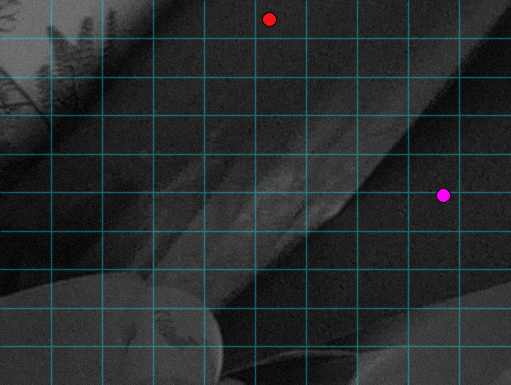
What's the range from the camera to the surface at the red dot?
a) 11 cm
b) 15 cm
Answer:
a) 11 cm
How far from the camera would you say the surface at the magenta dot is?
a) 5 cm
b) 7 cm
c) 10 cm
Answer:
c) 10 cm
